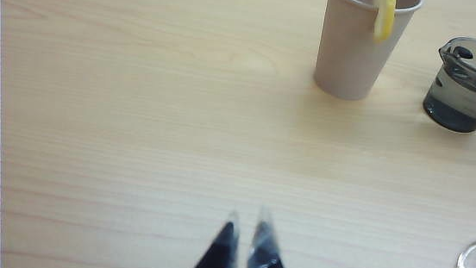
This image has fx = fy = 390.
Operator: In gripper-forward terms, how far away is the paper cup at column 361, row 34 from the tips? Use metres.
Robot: 0.202 metres ahead.
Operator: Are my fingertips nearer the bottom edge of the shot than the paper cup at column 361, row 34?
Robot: Yes.
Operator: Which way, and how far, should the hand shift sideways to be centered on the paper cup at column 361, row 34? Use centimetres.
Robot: Something like 6.4 centimetres to the right.
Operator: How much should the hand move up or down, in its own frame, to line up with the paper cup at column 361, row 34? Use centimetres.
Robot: Shift 2.9 centimetres down.
